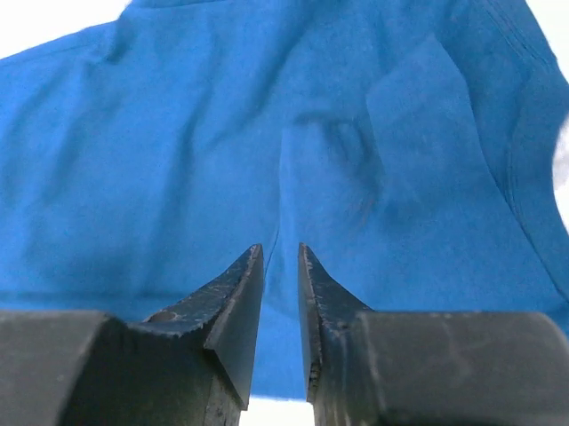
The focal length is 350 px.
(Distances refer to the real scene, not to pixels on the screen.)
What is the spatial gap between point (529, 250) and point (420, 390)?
0.232 metres

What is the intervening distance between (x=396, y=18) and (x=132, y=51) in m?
0.186

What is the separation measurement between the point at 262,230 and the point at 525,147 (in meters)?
0.177

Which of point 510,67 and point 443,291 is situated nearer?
point 510,67

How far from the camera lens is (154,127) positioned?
10.35 inches

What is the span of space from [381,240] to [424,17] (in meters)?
0.138

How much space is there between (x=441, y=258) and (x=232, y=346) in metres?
0.175

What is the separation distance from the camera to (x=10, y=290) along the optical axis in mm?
334

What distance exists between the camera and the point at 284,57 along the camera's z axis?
224 mm

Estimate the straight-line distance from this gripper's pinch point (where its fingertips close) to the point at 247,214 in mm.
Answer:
114

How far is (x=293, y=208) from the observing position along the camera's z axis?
0.810 feet

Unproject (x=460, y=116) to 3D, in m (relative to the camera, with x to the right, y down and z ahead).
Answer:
(0.100, -0.056, 0.206)

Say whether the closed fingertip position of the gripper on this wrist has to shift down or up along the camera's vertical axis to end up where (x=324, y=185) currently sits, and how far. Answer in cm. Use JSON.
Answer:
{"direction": "up", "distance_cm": 3.6}

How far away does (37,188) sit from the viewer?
298mm

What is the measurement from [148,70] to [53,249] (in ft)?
0.605

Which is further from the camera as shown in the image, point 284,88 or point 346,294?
point 284,88

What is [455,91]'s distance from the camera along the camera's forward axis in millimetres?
203

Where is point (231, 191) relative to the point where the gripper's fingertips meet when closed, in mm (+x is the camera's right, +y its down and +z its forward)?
(-39, -33, 109)

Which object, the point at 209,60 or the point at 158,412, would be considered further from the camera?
the point at 209,60

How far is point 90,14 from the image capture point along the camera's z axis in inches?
10.15

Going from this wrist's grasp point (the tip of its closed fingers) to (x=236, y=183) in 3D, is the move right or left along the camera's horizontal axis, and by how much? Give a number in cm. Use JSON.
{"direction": "left", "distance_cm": 3.5}

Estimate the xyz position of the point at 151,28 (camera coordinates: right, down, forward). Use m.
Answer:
(-0.097, -0.127, 0.241)

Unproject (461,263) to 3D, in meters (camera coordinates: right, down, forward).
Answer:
(0.110, 0.034, 0.226)

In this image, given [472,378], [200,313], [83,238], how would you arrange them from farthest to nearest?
[83,238] → [200,313] → [472,378]

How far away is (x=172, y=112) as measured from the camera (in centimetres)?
25.7

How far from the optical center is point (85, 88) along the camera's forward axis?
0.268m

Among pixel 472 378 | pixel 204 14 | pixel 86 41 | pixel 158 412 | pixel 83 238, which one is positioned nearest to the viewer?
pixel 472 378
